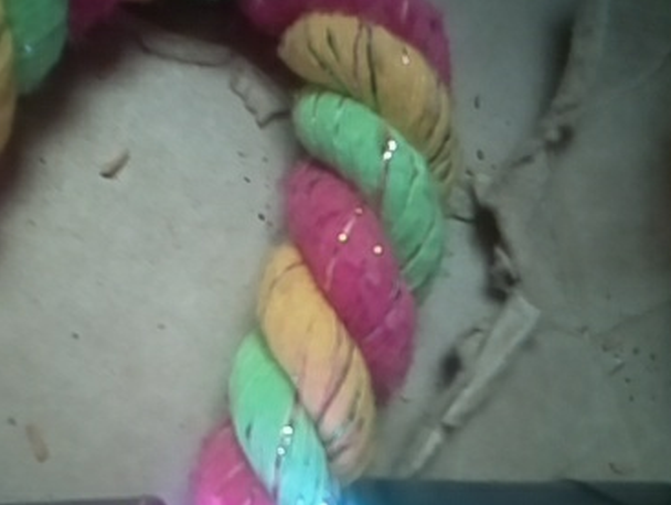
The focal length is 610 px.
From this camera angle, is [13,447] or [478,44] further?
[478,44]

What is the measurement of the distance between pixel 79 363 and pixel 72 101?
0.104 feet

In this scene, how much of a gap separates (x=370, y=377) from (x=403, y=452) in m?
0.013

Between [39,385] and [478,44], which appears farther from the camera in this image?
[478,44]

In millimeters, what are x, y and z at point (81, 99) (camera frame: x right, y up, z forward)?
(-30, 19, 71)

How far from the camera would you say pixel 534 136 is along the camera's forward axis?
0.254 feet

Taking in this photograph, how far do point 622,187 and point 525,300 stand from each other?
2.0 centimetres

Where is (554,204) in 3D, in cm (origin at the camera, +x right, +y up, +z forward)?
(2.6, 0.6, 7.6)

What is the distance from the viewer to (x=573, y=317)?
0.075m

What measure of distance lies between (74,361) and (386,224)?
0.037m

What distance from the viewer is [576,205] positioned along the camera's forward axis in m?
0.077

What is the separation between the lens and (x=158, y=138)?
72 mm

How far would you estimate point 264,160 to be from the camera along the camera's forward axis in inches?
2.96

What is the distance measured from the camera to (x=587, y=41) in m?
0.079

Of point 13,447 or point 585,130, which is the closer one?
point 13,447

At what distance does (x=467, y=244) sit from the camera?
0.073 meters

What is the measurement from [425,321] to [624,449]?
2.9 centimetres

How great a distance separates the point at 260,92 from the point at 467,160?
27 millimetres

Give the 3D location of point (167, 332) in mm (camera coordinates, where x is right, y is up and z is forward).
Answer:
(-19, -9, 67)

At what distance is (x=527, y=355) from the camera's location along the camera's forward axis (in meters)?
0.073

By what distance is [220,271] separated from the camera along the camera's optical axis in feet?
0.230
